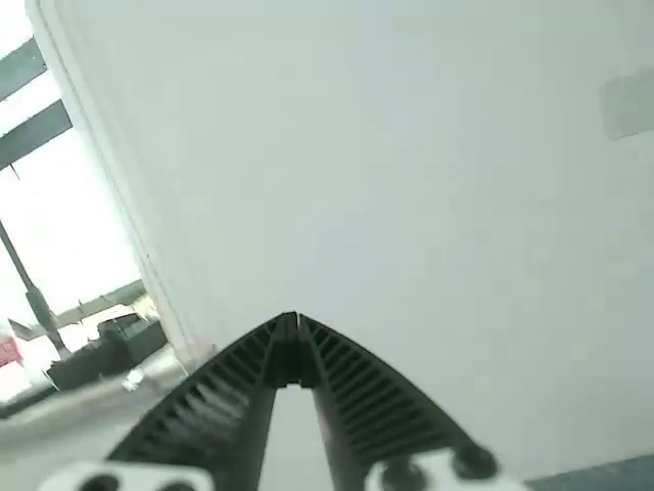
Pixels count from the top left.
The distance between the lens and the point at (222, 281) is 0.585 meters.
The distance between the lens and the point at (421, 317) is 0.566 meters.
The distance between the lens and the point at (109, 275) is 2.540 meters.
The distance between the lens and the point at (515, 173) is 0.531 meters.
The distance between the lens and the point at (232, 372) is 0.104 meters.
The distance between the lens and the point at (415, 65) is 0.526 meters.
